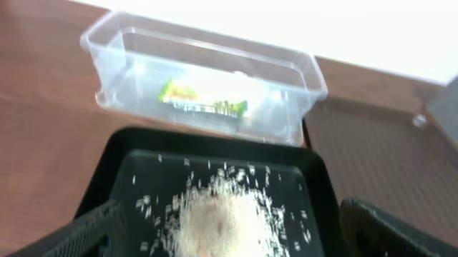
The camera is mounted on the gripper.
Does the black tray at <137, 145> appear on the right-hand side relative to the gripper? Nope.
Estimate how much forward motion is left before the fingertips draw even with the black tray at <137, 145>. I'd say 18.5 centimeters.
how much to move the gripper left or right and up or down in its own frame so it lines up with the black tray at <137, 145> The gripper should go 11.8 centimeters left and 7.7 centimeters down.
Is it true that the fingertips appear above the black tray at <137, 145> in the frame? Nope.
